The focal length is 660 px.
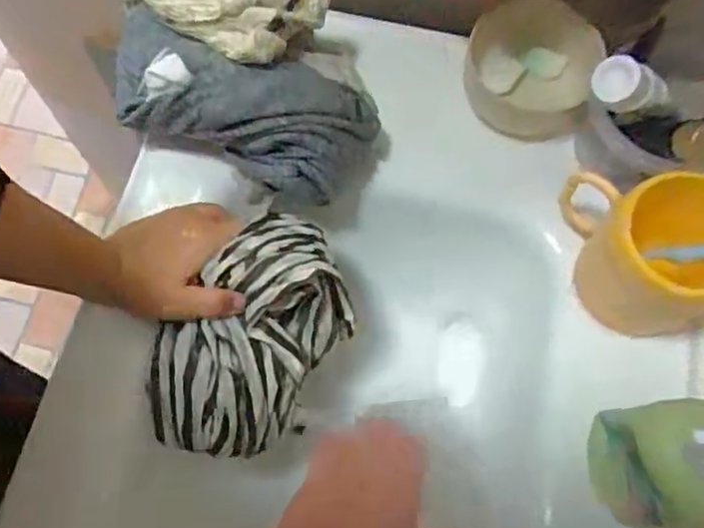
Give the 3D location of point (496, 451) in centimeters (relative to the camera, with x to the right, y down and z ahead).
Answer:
(12.5, 16.3, 57.9)

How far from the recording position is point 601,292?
0.523 meters

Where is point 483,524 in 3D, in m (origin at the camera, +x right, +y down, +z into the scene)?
(0.113, 0.224, 0.571)

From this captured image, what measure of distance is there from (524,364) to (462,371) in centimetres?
5.4

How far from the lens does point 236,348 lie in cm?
45.9

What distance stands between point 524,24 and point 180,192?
0.322 meters

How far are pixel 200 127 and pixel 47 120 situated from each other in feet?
4.483

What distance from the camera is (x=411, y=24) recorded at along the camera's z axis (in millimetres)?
602

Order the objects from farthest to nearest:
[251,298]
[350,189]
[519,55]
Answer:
[519,55] → [350,189] → [251,298]

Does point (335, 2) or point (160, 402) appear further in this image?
point (335, 2)

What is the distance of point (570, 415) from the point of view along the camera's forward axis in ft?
1.808

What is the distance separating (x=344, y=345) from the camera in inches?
24.45

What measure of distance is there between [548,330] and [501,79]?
0.219 meters

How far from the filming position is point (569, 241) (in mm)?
526

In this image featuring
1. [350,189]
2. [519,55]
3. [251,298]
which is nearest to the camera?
[251,298]

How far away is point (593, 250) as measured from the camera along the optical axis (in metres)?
0.516

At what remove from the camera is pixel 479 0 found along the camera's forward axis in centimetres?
56.3

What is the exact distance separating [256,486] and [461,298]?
239 mm

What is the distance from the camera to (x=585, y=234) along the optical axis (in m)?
0.514

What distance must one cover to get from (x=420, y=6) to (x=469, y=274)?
0.776 feet

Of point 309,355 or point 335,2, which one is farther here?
point 335,2

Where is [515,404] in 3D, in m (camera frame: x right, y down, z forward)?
(0.141, 0.121, 0.576)
